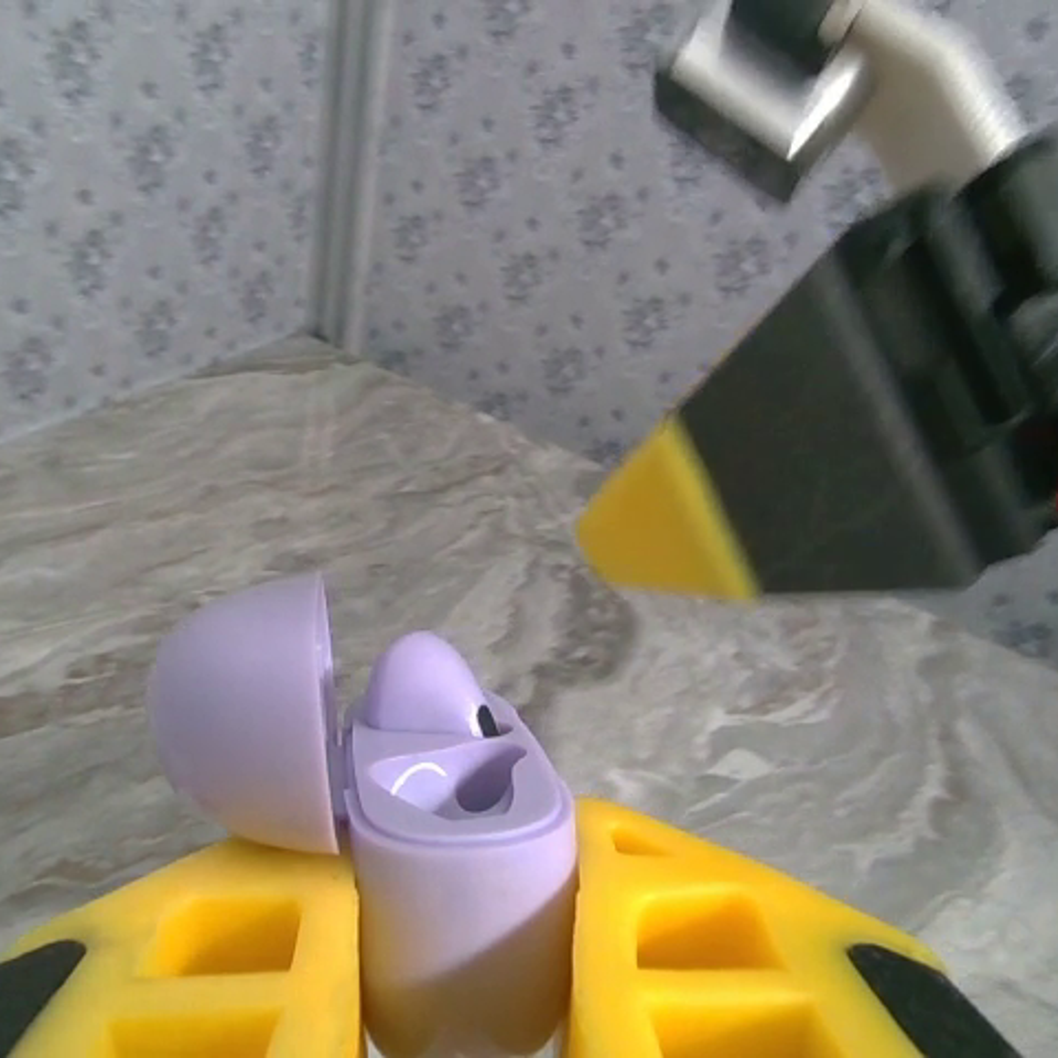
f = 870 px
If the arm must stay on the far side of the earbud at 422,693 from the lid, which side of the earbud at 422,693 should it be on, right or left? -> right
To stop the earbud at 422,693 from being pushed sideways into the lid, which side of the earbud at 422,693 should a stopper go on, right or left, as the camera sees it? -> left
